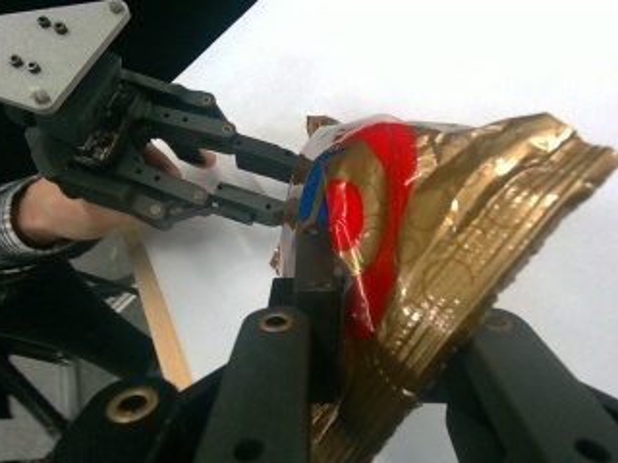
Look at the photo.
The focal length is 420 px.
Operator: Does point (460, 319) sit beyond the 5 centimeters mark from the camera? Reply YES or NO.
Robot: YES
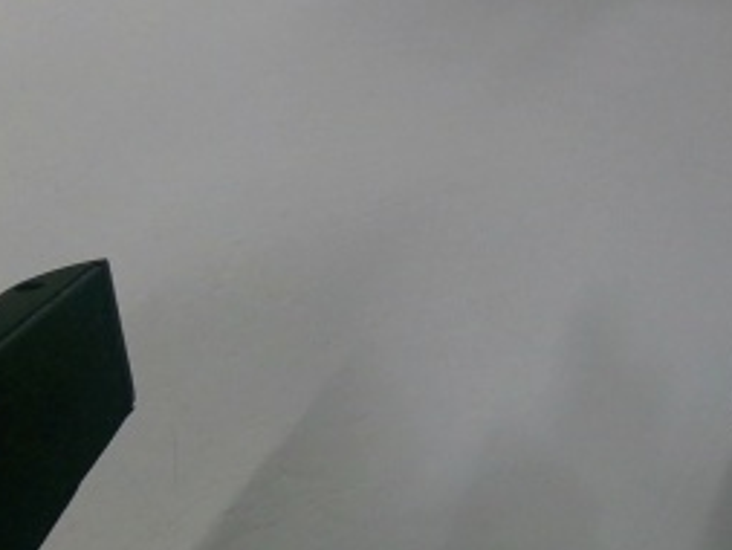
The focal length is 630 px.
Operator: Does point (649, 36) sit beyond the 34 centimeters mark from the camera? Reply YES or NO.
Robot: NO
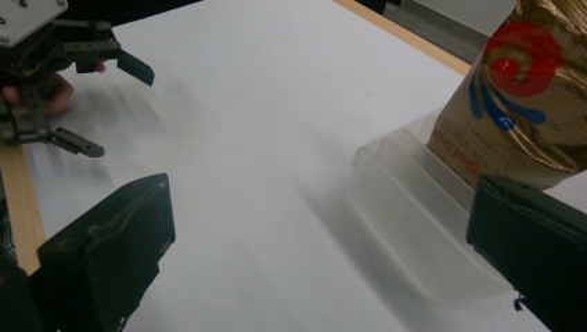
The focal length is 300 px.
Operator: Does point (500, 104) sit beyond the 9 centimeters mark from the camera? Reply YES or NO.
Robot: YES
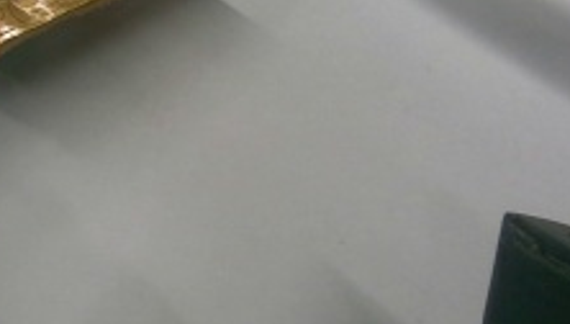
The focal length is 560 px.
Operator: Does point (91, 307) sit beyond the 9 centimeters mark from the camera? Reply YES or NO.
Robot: YES
